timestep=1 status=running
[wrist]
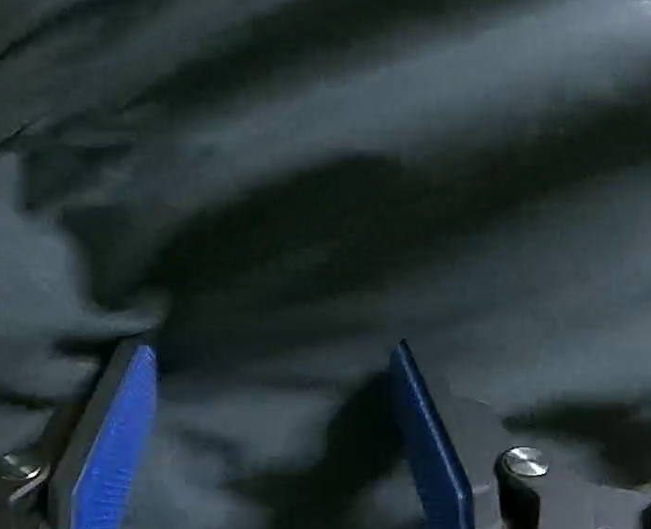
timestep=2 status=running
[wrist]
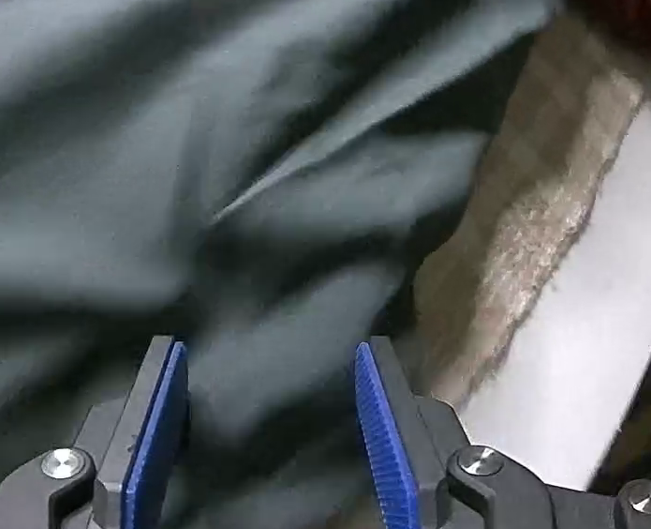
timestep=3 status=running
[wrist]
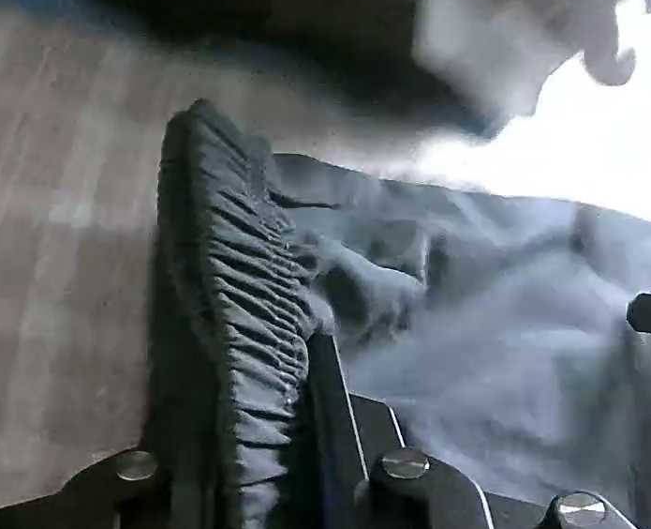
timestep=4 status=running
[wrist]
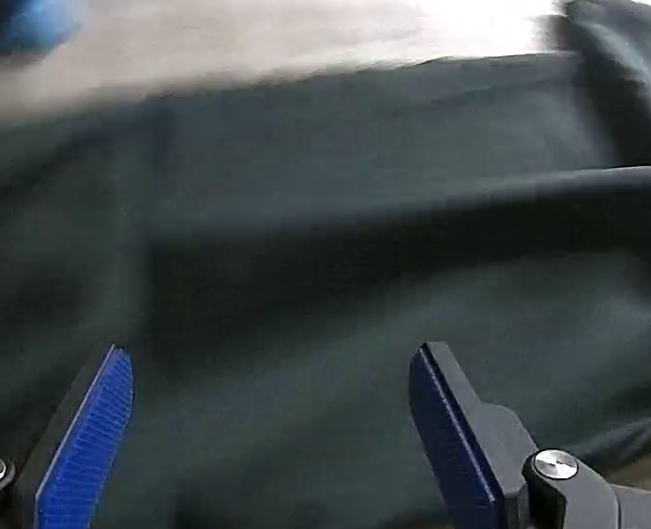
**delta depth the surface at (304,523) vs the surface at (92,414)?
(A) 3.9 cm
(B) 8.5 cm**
B

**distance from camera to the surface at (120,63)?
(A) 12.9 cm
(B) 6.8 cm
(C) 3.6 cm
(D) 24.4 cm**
D

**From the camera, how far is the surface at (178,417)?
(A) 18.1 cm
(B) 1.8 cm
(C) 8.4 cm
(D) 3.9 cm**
A

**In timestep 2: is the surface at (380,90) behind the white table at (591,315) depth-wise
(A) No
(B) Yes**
A

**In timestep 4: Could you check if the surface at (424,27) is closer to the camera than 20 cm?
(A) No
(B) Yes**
A

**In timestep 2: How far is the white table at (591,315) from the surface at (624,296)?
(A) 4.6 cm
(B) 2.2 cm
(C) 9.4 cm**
B

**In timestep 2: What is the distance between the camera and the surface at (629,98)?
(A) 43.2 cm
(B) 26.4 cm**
B

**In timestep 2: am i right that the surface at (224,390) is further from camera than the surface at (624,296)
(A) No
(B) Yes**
A

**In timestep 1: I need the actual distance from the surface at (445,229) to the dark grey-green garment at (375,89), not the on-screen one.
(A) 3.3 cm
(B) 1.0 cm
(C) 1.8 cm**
A

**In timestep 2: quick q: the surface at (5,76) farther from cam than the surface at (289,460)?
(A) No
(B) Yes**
A

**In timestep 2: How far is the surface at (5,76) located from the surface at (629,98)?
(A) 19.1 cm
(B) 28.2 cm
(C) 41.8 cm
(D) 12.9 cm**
B

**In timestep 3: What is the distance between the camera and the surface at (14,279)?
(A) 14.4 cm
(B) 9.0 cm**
A

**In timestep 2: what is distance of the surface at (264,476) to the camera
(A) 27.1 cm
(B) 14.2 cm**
B

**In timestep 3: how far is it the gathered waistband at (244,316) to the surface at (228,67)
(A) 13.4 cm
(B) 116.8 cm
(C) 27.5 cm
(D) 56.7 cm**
A

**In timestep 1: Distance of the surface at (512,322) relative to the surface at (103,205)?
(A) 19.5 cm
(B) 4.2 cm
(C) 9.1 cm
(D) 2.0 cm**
C

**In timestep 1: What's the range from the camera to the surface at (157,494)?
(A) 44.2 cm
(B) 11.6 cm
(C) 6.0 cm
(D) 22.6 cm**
B

